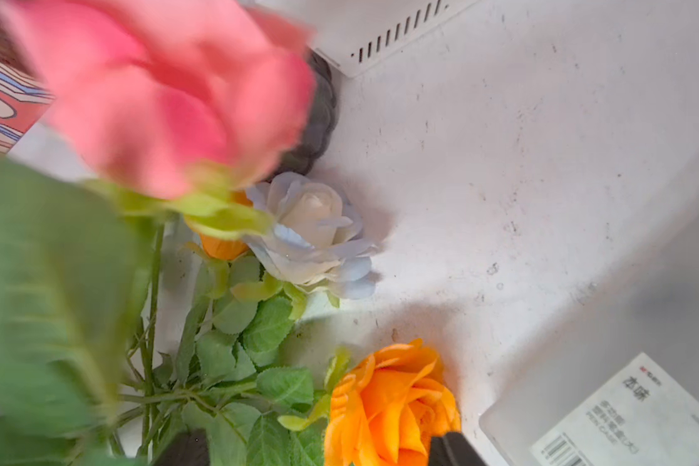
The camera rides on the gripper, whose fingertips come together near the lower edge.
To be in line with the orange bloom at (393, 407), the fingertips should slide 2.8 cm right.
